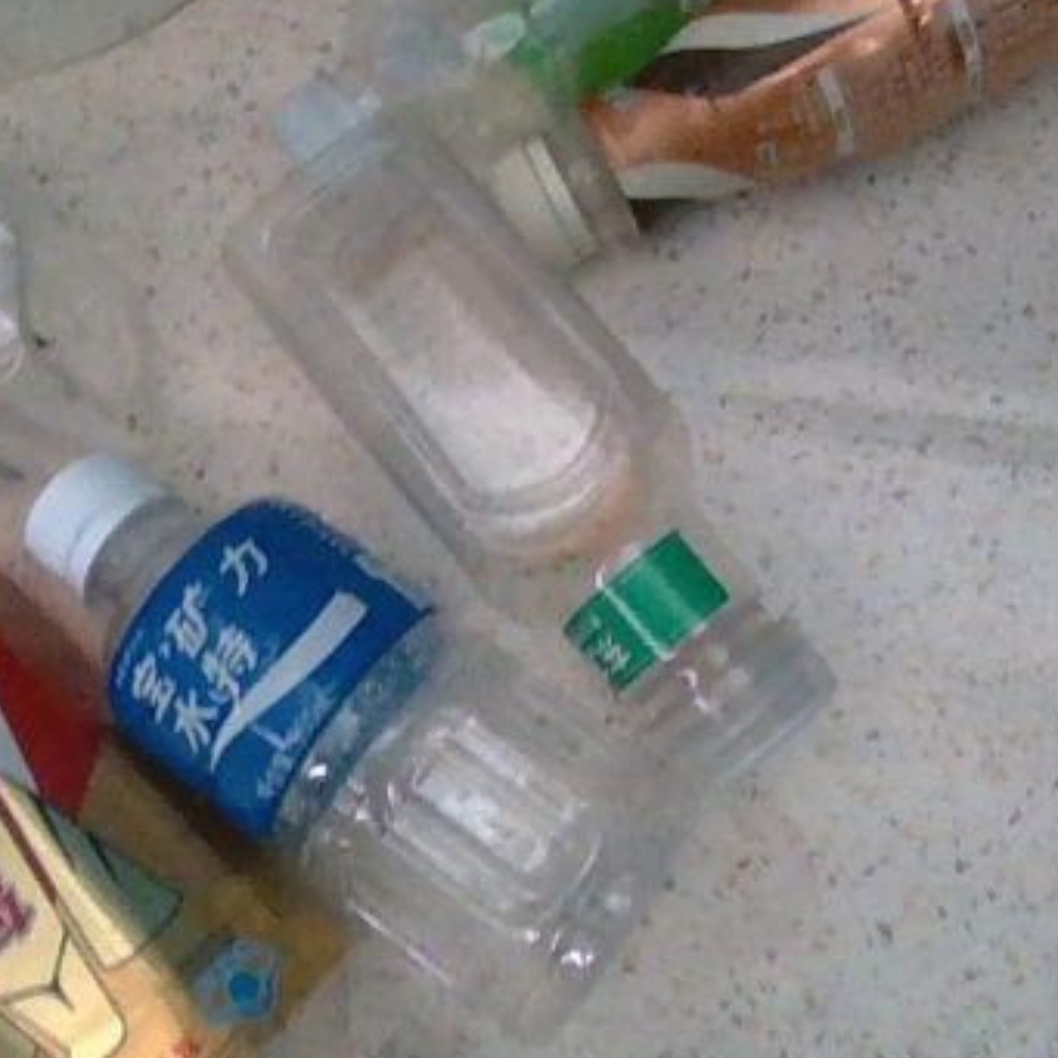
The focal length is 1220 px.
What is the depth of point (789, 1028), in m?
0.276
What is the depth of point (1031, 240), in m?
0.307
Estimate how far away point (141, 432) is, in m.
0.304
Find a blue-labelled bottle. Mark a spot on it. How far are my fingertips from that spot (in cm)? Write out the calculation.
Where the fingertips would meet: pixel (528, 922), depth ≈ 9.3 cm
Blue-labelled bottle: pixel (290, 677), depth ≈ 24.0 cm
Ahead = object depth - fingertip depth = 24.0 - 9.3 = 14.7 cm
Right of the fingertips ≈ -4.5 cm
Down from the fingertips ≈ 0.6 cm
Straight-line distance = sqrt(ahead^2 + right^2 + down^2) = sqrt(14.7^2 + (-4.5)^2 + 0.6^2) = 15.4 cm
